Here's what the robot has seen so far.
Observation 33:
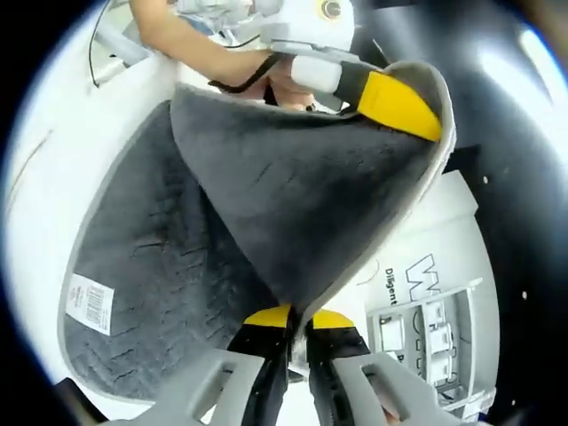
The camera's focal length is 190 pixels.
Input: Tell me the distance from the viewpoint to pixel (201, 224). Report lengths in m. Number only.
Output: 0.18
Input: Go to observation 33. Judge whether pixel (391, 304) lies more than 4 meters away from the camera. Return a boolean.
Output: false
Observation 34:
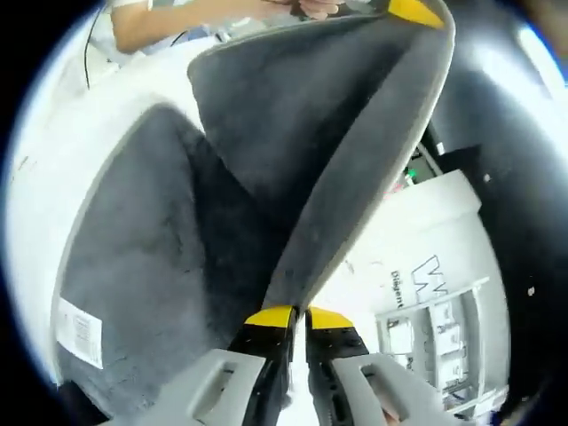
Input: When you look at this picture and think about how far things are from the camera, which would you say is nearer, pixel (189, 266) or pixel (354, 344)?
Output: pixel (354, 344)
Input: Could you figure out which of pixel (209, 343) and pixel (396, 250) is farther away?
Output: pixel (396, 250)
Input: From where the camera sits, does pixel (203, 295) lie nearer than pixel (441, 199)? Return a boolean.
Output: true
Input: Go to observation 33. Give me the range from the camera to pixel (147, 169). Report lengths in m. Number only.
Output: 0.14
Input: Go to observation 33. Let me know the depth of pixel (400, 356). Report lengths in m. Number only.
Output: 1.72
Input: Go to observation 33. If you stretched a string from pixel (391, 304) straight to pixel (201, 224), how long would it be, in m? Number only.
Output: 2.64
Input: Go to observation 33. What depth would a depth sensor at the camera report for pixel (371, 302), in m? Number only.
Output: 2.28
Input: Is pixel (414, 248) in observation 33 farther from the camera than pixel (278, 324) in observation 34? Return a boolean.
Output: true
